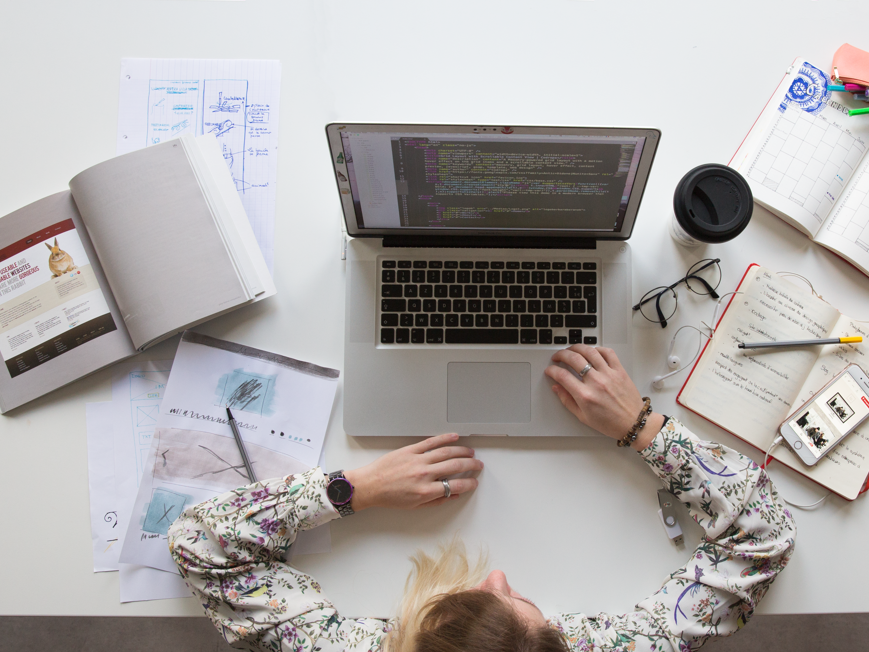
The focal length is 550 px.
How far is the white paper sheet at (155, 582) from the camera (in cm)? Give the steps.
Edges: (120, 595), (191, 593)
Physical span across the line of sight ≈ 11.2 cm
Span in the image = √((191 - 120)² + (595 - 593)²) = 71 px
Distance from the camera = focal length · physical span / span in the image = 550 · 11.2 / 71 = 86.8 cm
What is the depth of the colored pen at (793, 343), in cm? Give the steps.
Edges: (738, 347), (862, 339)
Physical span across the line of sight ≈ 20.4 cm
Span in the image = √((862 - 738)² + (347 - 339)²) = 124 px
Distance from the camera = focal length · physical span / span in the image = 550 · 20.4 / 124 = 90.5 cm
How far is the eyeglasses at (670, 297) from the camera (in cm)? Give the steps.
Edges: (634, 310), (720, 259)
Physical span across the line of sight ≈ 16.9 cm
Span in the image = √((720 - 634)² + (310 - 259)²) = 100 px
Distance from the camera = focal length · physical span / span in the image = 550 · 16.9 / 100 = 93.0 cm
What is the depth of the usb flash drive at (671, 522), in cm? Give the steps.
Edges: (664, 489), (678, 549)
Physical span across the line of sight ≈ 9.7 cm
Span in the image = √((678 - 664)² + (549 - 489)²) = 62 px
Distance from the camera = focal length · physical span / span in the image = 550 · 9.7 / 62 = 86.0 cm
